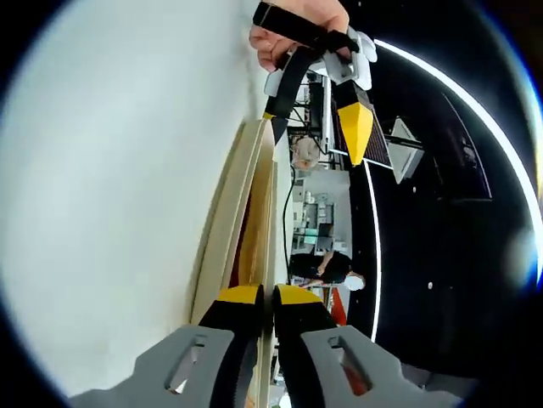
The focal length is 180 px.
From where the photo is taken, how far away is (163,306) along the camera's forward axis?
73mm

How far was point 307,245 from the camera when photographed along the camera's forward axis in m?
4.054

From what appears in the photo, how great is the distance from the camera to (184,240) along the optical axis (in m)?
0.097

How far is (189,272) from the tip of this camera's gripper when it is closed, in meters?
0.069

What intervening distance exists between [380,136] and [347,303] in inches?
198.14

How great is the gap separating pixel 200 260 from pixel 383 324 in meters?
4.250

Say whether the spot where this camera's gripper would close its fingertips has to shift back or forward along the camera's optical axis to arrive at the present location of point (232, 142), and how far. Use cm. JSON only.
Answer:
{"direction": "forward", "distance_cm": 2.5}

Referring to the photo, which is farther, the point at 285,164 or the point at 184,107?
the point at 285,164

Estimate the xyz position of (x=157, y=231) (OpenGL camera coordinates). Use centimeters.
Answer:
(-5.5, -1.4, -7.4)

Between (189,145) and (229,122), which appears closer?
(189,145)

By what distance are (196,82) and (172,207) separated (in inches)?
3.07

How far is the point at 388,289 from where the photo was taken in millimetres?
2871

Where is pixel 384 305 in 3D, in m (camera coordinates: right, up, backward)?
(2.409, -2.148, -2.699)

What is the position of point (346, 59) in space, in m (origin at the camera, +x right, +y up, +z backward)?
(0.077, 0.143, -0.124)

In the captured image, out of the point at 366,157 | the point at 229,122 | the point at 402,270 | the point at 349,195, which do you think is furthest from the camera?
the point at 349,195

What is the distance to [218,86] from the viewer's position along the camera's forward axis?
112 mm

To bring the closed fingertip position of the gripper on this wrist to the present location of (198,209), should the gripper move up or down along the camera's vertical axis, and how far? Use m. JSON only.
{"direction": "up", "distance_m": 0.051}

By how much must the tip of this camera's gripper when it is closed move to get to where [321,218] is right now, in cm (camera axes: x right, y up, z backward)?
(161.2, -44.3, -523.0)

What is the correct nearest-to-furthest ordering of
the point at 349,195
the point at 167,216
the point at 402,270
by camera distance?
the point at 167,216 < the point at 402,270 < the point at 349,195

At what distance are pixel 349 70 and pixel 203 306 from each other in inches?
8.92

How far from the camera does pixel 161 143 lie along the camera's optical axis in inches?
2.82

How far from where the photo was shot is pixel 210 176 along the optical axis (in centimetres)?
12.3

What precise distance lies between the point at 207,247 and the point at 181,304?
45mm

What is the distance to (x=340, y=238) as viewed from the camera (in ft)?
16.675

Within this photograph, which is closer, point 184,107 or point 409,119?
point 184,107

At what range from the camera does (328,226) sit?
3903mm

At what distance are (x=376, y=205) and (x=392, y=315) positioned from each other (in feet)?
8.282
